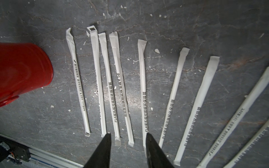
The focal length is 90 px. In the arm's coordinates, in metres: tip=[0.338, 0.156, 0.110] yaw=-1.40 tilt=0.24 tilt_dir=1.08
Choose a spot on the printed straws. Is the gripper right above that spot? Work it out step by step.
Printed straws: at (143, 87)
Going straight down, the gripper lands at: (139, 94)
Error right in the picture ≈ 0.007 m
Error up in the picture ≈ 0.017 m
Picture right, in the arm's axes = (cos(yaw), sin(yaw)) = (cos(-1.40), sin(-1.40)) = (0.170, -0.985)
Picture up, in the arm's axes = (-sin(yaw), cos(yaw)) = (0.985, 0.170)
Move = error right × picture right + error up × picture up = 0.007 × (0.170, -0.985) + 0.017 × (0.985, 0.170) = (0.018, -0.004) m
Goal = tip + move = (0.338, 0.156) + (0.018, -0.004) = (0.356, 0.152) m
Length of the move = √(0.018² + (-0.004)²) = 0.018 m
Lined up (within 0.02 m)? 0.018 < 0.02, so yes
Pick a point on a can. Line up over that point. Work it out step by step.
Can: at (22, 69)
Going straight down, the gripper lands at: (139, 94)
Error right in the picture ≈ -0.197 m
Error up in the picture ≈ 0.048 m
Picture right, in the arm's axes = (cos(yaw), sin(yaw)) = (cos(-1.40), sin(-1.40)) = (0.170, -0.985)
Picture up, in the arm's axes = (-sin(yaw), cos(yaw)) = (0.985, 0.170)
Move = error right × picture right + error up × picture up = -0.197 × (0.170, -0.985) + 0.048 × (0.985, 0.170) = (0.014, 0.202) m
Goal = tip + move = (0.338, 0.156) + (0.014, 0.202) = (0.352, 0.358) m
Length of the move = √(0.014² + 0.202²) = 0.202 m
Already lined up (within 0.02 m)? 0.202 ≥ 0.02, so no
